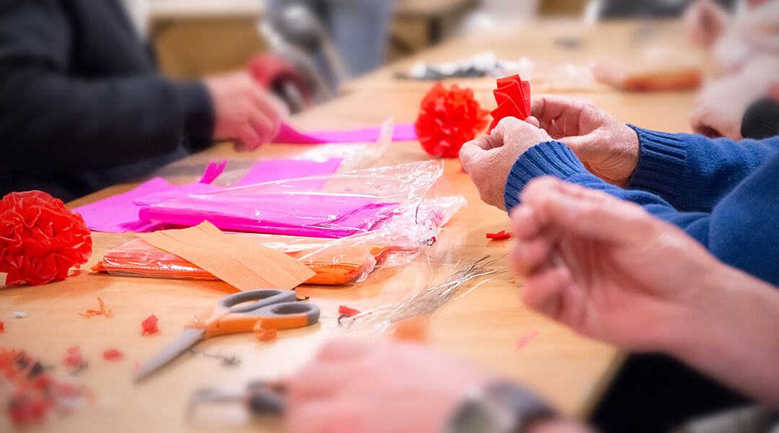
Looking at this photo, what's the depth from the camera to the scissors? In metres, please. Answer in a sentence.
Its depth is about 0.783 m.
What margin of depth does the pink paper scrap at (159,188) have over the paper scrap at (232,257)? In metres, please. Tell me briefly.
Something like 0.217 m.
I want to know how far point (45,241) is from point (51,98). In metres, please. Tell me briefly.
Around 0.299 m, point to point.
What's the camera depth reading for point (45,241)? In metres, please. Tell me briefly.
Depth: 0.898 m.
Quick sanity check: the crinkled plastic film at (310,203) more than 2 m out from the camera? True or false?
False.
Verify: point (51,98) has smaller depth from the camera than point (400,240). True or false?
False.
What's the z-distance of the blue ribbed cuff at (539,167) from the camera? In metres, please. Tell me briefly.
Roughly 0.892 m.
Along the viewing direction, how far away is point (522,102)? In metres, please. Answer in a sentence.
The camera is 0.997 m from point (522,102).
